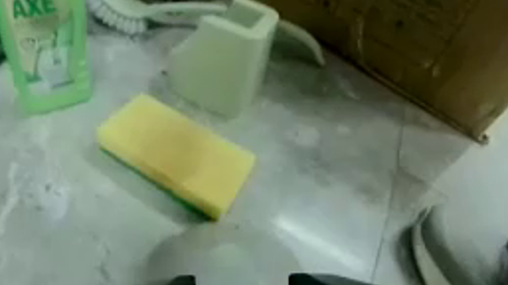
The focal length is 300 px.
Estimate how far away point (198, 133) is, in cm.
30.1
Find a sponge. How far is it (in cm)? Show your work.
Location: (149, 135)
Edges: (115, 113), (238, 189)
Span in pixels = sqrt((238 - 115)^2 + (189 - 113)^2) = 145 px
Real span ≈ 14.5 cm
Distance from the camera = focal length * real span / span in pixels = 300 * 14.5 / 145 = 30.0 cm
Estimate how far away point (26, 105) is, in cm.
28.0
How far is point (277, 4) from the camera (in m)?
0.570
